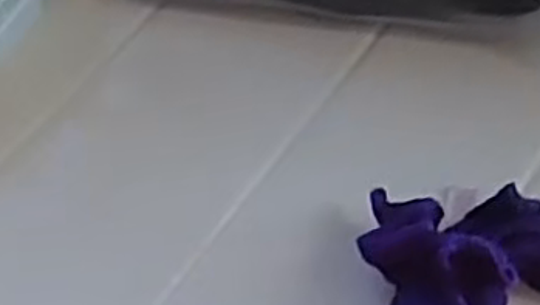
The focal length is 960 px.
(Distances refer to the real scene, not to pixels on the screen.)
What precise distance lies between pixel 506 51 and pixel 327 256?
201mm

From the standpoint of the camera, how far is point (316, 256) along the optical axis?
54.6 cm

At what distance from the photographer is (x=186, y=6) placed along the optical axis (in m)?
0.650

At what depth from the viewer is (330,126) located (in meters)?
0.601

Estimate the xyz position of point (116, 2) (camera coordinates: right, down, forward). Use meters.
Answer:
(-0.103, -0.100, 0.650)

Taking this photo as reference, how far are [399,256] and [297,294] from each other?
2.86 inches

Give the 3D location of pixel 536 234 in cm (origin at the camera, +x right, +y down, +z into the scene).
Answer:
(14.1, 4.4, 51.7)

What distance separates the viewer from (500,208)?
51.3 cm

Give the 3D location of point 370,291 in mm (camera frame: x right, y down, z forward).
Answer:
(54, 76, 522)

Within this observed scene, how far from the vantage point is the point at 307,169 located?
1.915 ft

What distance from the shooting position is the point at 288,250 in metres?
0.554

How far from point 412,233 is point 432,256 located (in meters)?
0.016

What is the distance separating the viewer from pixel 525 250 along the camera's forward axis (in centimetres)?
51.3

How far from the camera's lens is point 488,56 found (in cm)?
64.4

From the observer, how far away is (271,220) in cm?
57.0
